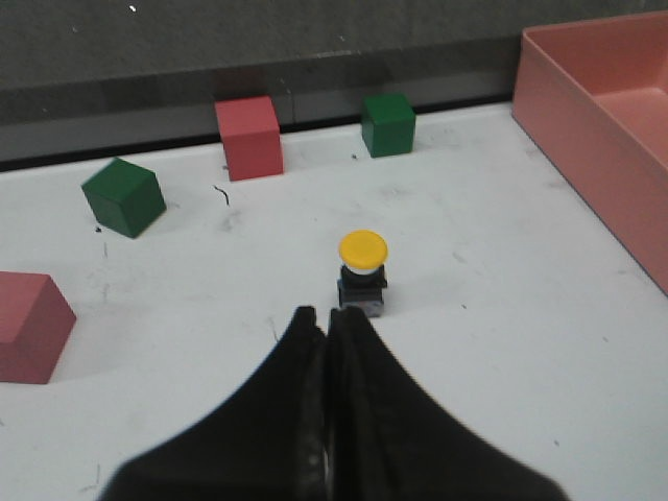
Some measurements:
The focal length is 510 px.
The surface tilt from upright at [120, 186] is 89°.
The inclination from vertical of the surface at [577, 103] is 4°.
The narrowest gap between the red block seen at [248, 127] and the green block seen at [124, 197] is 7 cm.
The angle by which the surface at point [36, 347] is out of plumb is 0°.
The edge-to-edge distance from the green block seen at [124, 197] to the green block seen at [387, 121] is 22 cm.
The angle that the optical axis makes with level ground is 50°.
